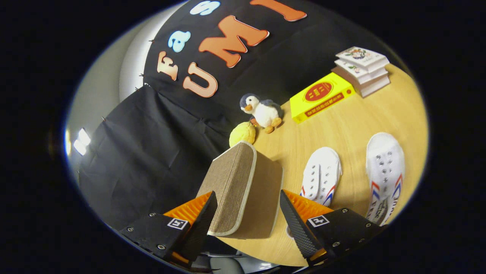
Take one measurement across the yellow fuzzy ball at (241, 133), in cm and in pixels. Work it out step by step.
True size ≈ 13.9 cm
Opposite edges: (230, 135), (255, 132)
Size in the image = √((255 - 230)² + (135 - 132)²) = 25 px
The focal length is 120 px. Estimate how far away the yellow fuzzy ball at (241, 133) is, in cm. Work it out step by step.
Depth = focal length · true size / size in the image = 120 · 13.9 / 25 = 66.7 cm
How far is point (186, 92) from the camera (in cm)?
93.1
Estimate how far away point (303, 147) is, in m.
0.373
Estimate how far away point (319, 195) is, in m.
0.186
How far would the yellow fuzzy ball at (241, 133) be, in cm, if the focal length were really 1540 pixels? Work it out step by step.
Depth = focal length · true size / size in the image = 1540 · 13.9 / 25 = 856.2 cm
